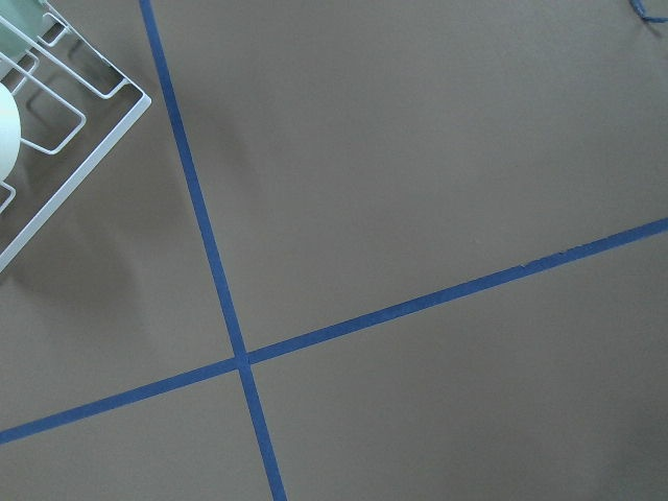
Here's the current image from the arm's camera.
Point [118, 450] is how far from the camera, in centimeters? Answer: 38.3
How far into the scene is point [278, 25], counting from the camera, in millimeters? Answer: 425
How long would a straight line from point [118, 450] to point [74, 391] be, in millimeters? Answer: 60
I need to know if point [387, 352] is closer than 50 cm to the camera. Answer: yes
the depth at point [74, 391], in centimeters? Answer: 39.2
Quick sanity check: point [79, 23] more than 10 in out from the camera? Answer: yes
